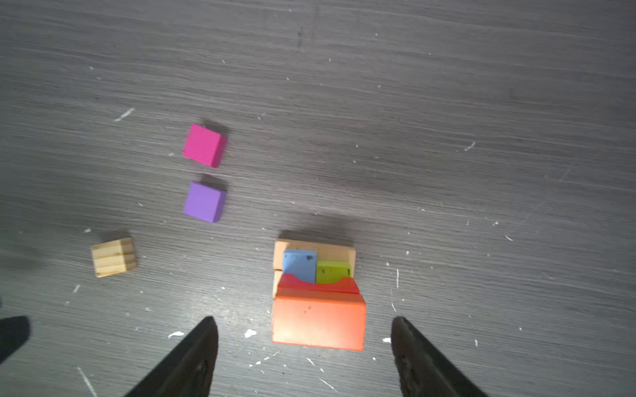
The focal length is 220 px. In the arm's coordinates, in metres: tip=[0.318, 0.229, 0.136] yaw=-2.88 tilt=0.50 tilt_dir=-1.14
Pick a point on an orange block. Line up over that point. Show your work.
Orange block: pixel (318, 323)
Going straight down, the gripper lands at: (313, 265)
Offset right in the image ≈ 0.005 m
Offset up in the image ≈ -0.022 m
Image right, in the arm's axes = (cos(yaw), sin(yaw)) = (cos(-2.88), sin(-2.88)) = (-0.966, -0.259)
Image up, in the arm's axes = (-sin(yaw), cos(yaw)) = (0.259, -0.966)
Move = offset right * image right + offset up * image up = 0.005 * (-0.966, -0.259) + (-0.022) * (0.259, -0.966) = (-0.011, 0.020) m
Goal = tip + move = (0.318, 0.229) + (-0.011, 0.020) = (0.307, 0.249) m
Distance to move = sqrt((-0.011)^2 + 0.020^2) = 0.023 m
Lined up to begin with (within 0.02 m)? 0.023 >= 0.02, so no
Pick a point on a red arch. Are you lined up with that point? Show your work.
Red arch: pixel (318, 286)
Going straight down, the gripper lands at: (313, 265)
Offset right in the image ≈ 0.004 m
Offset up in the image ≈ -0.007 m
Image right, in the arm's axes = (cos(yaw), sin(yaw)) = (cos(-2.88), sin(-2.88)) = (-0.966, -0.259)
Image up, in the arm's axes = (-sin(yaw), cos(yaw)) = (0.259, -0.966)
Move = offset right * image right + offset up * image up = 0.004 * (-0.966, -0.259) + (-0.007) * (0.259, -0.966) = (-0.006, 0.006) m
Goal = tip + move = (0.318, 0.229) + (-0.006, 0.006) = (0.312, 0.235) m
Distance to move = sqrt((-0.006)^2 + 0.006^2) = 0.008 m
Lined up (within 0.02 m)? 0.008 < 0.02, so yes
